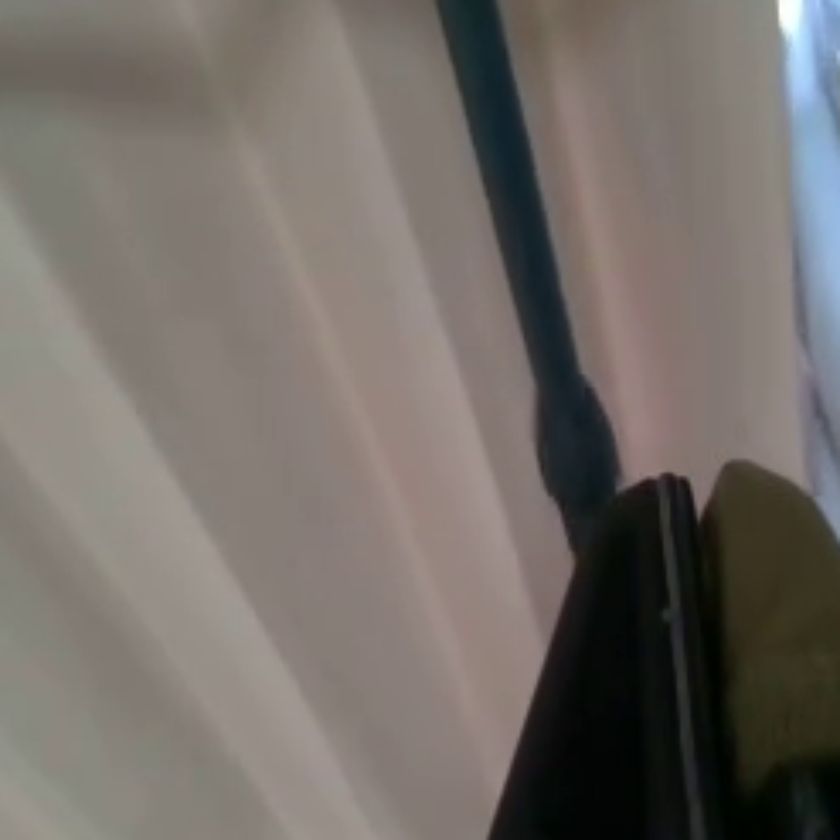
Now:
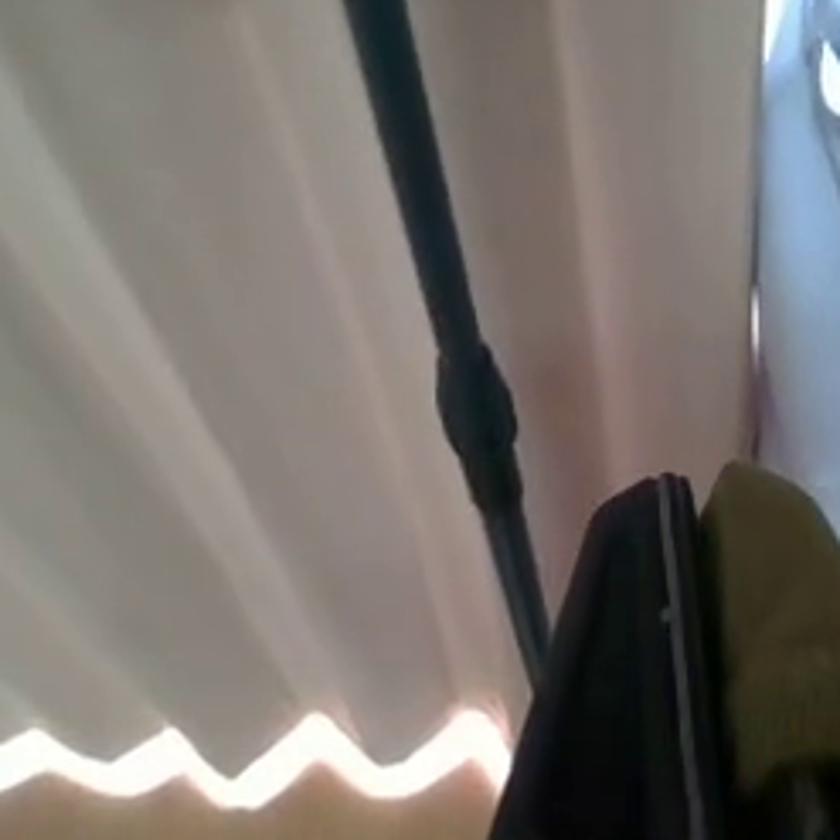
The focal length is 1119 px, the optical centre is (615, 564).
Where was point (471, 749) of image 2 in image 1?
out of view
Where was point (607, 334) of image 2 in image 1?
[641, 432]
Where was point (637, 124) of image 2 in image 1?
[657, 191]
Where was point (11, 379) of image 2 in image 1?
[28, 588]
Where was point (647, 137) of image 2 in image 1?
[669, 202]
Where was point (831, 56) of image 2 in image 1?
out of view
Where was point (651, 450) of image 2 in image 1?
hidden
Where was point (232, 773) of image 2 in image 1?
out of view
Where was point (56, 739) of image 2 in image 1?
out of view
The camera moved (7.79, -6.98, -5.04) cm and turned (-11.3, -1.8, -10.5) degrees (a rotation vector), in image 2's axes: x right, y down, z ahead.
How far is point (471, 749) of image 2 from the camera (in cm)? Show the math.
In image 1: out of view, so can't triangulate
Depth by eye ~ 133.6 cm
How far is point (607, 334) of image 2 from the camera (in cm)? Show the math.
In image 1: (641, 432)
Lens distortion: small
Without the rotation = (641, 432) rotated by (11.3, 1.8, 10.5) degrees = (724, 211)
Disparity in y = 211 - 334 = -123 px
Pixels from centre = 211 - 564 = -353 px
Depth = (focal length * move down - pixels from centre * move ahead) / disparity = (1119 * (-6.98) - (-353) * (-5.04)) / (-123) = (-7810.62 - 1779.12) / (-123) = -9589.74 / (-123) = 78.0 cm
